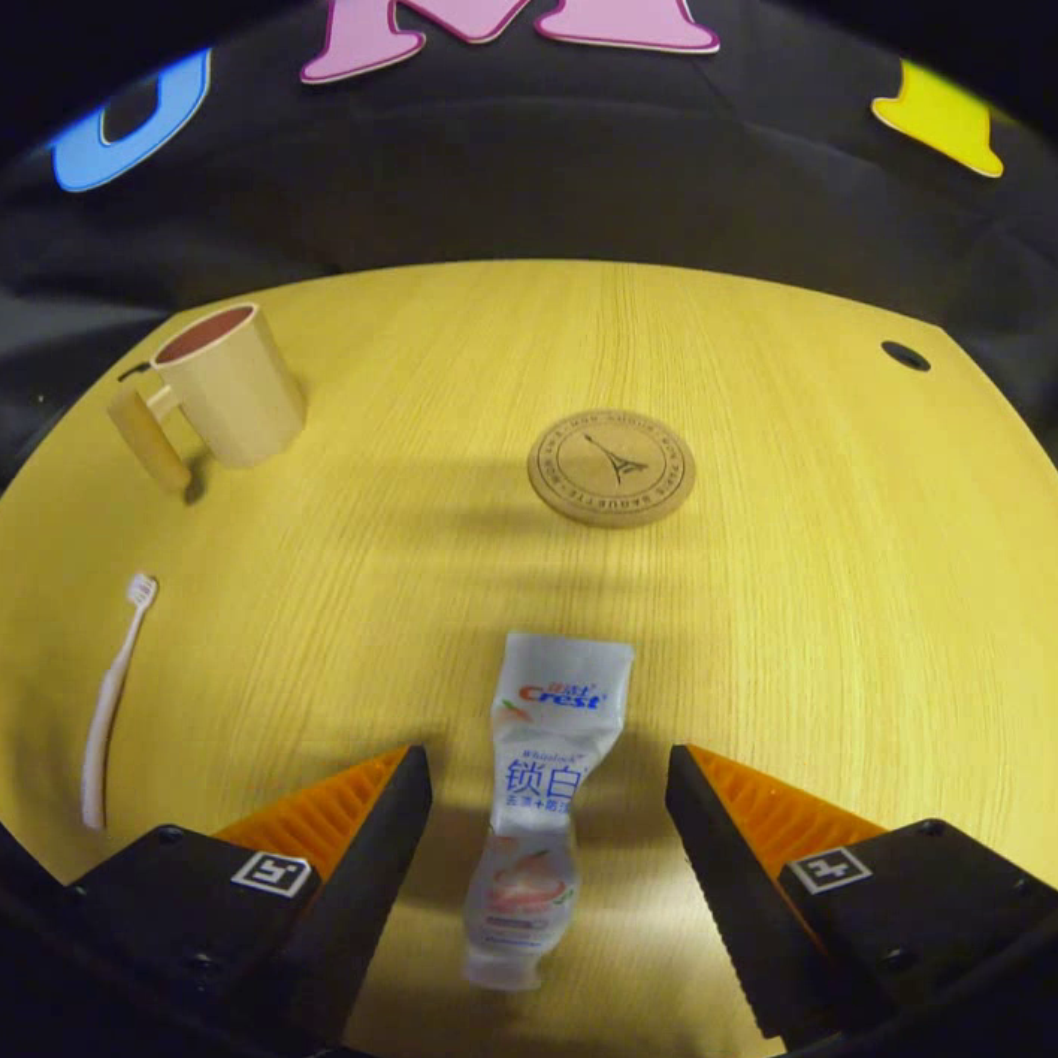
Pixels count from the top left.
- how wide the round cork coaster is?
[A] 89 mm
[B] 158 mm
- [A] 89 mm
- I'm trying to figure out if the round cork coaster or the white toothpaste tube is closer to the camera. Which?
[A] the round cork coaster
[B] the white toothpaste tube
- [B] the white toothpaste tube
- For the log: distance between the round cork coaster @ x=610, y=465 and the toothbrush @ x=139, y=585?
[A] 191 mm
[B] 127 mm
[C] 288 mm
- [C] 288 mm
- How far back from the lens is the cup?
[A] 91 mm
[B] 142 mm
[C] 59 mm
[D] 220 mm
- [D] 220 mm
